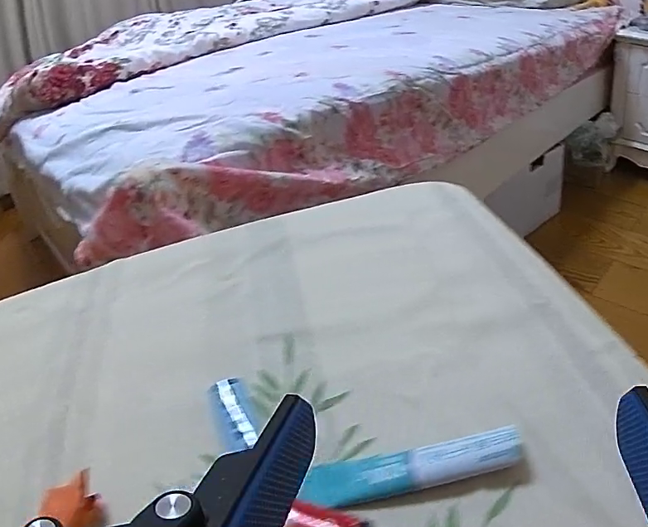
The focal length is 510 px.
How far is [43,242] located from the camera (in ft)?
6.57

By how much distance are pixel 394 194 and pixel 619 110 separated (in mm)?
1526

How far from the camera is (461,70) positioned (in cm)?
93.1

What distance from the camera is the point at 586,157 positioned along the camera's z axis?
4.707ft

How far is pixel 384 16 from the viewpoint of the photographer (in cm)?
152.1

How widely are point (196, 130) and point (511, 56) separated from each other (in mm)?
748

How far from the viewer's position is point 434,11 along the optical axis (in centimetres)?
158.6

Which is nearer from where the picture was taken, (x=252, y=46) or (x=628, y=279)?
(x=628, y=279)

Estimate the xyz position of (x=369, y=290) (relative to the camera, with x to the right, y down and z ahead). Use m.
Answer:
(0.027, 0.016, 0.309)

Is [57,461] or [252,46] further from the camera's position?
[252,46]

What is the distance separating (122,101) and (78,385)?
847 millimetres

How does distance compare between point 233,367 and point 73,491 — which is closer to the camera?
point 73,491

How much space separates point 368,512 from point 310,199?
0.52m

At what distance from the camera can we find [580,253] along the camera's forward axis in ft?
4.22

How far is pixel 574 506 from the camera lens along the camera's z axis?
16.6 centimetres

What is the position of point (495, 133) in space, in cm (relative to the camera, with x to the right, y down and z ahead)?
(37.8, -29.8, 108.2)

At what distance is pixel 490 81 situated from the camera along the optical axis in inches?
38.93

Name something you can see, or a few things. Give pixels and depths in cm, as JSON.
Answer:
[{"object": "teal-and-white tube", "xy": [425, 466], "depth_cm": 19.0}, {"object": "tablecloth", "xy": [374, 296], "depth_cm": 30.4}]
